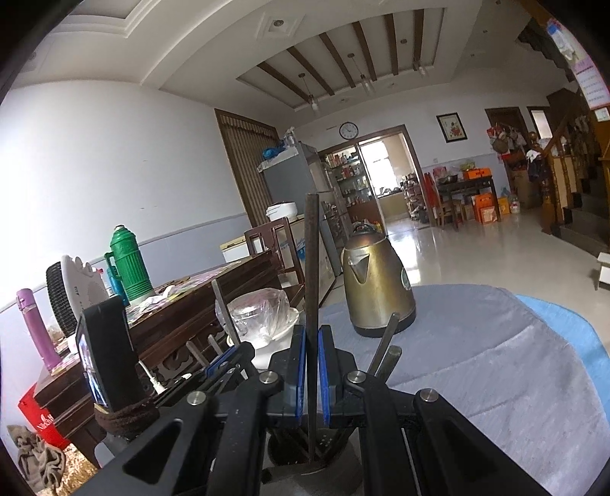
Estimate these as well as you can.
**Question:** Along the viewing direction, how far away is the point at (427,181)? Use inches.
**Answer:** Maybe 151.3 in.

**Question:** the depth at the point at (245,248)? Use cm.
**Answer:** Its depth is about 183.0 cm.

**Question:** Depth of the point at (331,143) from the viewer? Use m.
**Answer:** About 4.349 m from the camera.

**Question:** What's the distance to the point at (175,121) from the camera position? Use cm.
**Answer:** Its depth is about 181.6 cm.

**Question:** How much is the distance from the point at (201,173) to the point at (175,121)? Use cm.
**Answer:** 69.6 cm

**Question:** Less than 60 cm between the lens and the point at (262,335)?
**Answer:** Yes.

